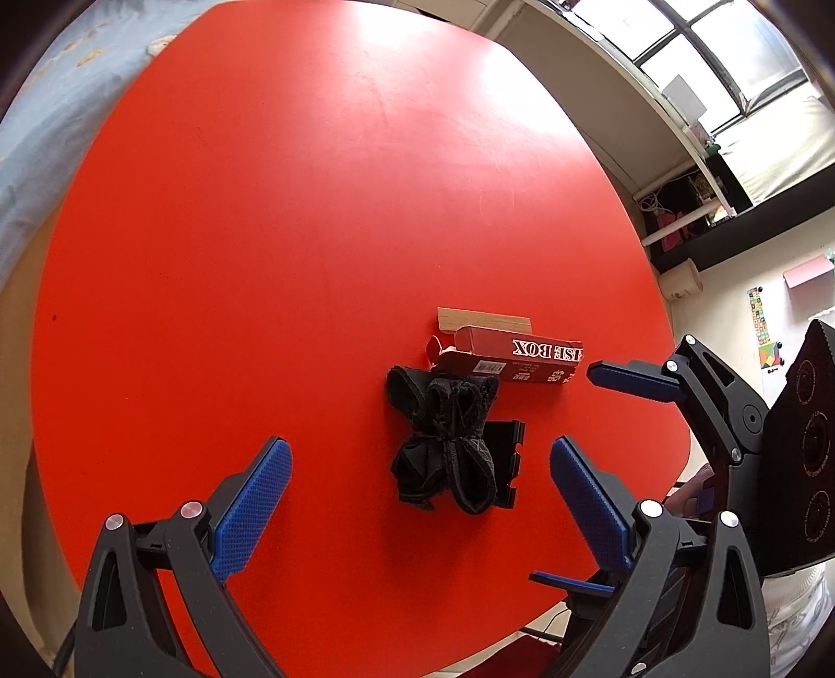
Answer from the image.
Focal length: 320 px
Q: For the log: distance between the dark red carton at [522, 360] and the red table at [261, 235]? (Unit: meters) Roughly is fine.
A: 0.14 m
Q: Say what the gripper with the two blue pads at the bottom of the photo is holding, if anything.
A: nothing
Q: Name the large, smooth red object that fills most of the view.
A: a table
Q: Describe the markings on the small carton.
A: It has white lettering, including the word "BOX", which appears upside down, and a barcode on a white patch.
